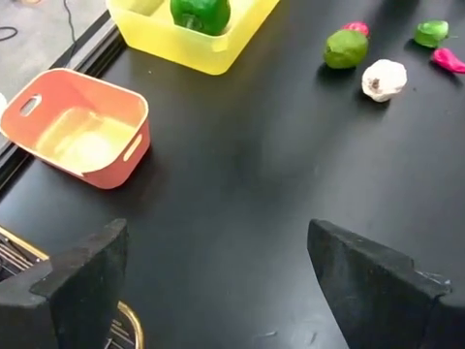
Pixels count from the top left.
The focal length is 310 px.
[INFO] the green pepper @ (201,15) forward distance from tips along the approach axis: 35.6 centimetres
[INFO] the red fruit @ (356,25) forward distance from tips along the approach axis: 34.3 centimetres
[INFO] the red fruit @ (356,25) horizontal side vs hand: Right
